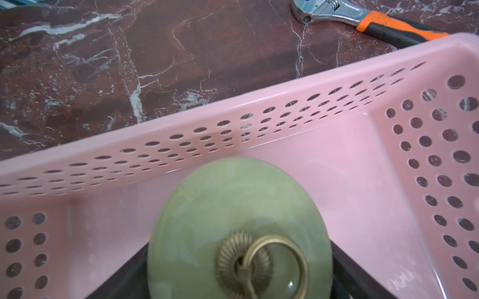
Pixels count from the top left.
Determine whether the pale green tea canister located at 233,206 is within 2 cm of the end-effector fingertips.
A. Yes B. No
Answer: B
